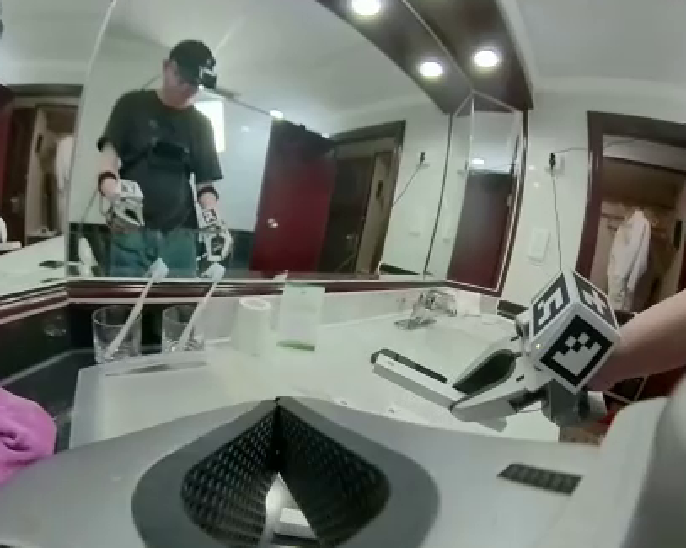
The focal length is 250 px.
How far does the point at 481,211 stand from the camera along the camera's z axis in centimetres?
141.0

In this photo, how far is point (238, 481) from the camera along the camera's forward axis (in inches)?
2.67

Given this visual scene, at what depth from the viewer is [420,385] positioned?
0.996 ft

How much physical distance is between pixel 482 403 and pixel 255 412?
0.891ft

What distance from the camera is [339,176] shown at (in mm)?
2313

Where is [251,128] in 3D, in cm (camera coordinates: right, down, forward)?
(-68.6, -119.4, 180.0)

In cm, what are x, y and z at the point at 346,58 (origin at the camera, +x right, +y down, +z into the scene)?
(9.7, -134.4, 133.8)

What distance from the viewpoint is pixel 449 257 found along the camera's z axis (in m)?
1.629

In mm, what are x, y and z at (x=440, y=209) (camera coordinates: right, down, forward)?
(642, -407, 1651)

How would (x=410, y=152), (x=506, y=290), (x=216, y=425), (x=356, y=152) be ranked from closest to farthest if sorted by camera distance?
(x=216, y=425) < (x=506, y=290) < (x=410, y=152) < (x=356, y=152)

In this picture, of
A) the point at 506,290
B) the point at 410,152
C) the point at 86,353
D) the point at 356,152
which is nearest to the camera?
the point at 86,353

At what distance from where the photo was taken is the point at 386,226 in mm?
1916

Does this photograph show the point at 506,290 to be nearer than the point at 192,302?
No

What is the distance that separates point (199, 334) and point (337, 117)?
236.9cm

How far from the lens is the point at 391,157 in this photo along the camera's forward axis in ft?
6.155

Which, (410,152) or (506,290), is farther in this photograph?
(410,152)

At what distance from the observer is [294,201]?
2.118 metres

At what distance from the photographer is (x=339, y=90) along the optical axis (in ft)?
5.618

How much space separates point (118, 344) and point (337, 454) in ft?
1.295

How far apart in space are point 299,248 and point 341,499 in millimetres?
2260

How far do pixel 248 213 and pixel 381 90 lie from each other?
141.2cm

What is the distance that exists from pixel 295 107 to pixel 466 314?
2053 mm

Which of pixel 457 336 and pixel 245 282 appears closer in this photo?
pixel 245 282
